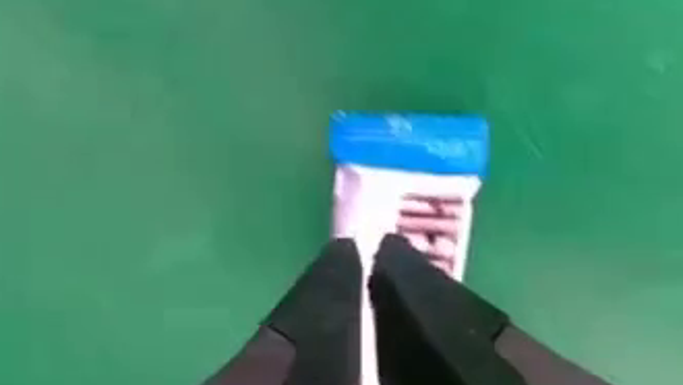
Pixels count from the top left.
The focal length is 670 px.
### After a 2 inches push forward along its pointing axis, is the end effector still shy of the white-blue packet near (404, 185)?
nope

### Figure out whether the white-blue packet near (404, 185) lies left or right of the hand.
right

